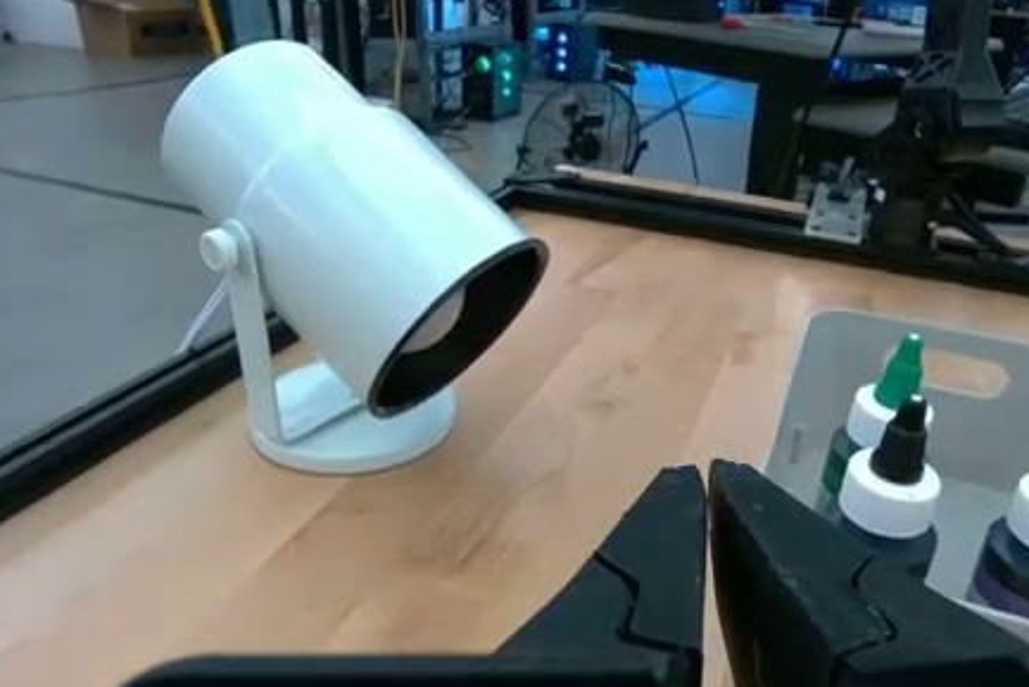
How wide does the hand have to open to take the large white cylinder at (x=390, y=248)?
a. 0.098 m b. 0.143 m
a.
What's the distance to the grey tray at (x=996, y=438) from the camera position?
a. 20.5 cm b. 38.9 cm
b.
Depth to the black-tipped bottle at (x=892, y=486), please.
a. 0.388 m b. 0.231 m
b.
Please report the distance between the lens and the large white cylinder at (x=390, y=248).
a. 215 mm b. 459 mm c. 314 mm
c.
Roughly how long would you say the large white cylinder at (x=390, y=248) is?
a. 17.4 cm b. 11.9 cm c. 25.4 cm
a.
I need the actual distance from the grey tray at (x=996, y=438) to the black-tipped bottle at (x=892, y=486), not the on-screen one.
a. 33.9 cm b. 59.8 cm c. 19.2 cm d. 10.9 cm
c.
